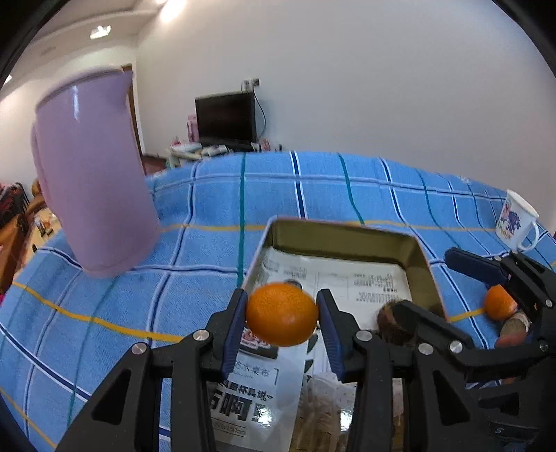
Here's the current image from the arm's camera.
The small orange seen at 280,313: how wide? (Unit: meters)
Looks like 0.037m.
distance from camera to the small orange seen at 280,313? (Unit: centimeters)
Looks like 9.9cm.
